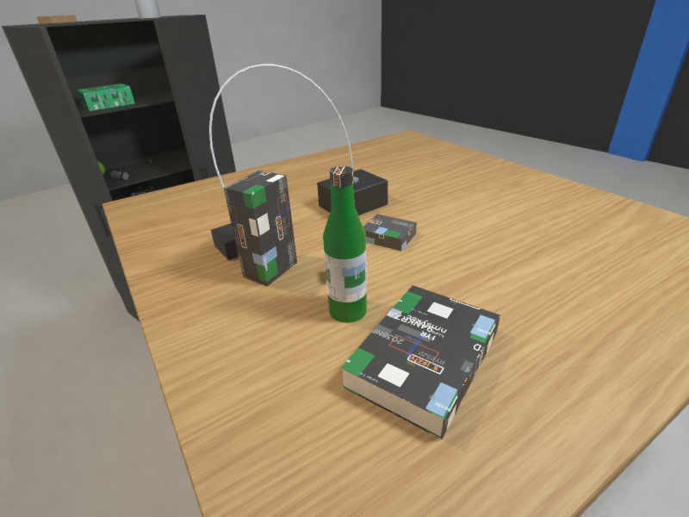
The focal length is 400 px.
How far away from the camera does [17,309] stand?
6.115 ft

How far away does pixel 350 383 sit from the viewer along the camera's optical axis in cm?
49.9

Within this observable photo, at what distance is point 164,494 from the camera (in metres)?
1.128

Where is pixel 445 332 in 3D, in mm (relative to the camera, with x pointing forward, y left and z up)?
(536, -135, -98)

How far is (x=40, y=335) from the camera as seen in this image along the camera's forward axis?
5.600 ft

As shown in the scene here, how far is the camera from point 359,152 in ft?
4.234

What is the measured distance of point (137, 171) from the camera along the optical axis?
172.0cm

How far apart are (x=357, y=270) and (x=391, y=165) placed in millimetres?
682

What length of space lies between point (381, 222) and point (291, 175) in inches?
16.78

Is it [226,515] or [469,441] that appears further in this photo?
[469,441]

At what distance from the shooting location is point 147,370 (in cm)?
151.9

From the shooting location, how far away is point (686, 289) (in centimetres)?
64.4

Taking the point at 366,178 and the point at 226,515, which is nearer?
the point at 226,515

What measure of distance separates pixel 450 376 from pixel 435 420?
0.057m

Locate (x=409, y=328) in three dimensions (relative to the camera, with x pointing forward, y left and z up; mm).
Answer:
(544, -88, -95)

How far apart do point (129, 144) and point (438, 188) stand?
4.712ft

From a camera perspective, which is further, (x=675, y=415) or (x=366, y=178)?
(x=366, y=178)

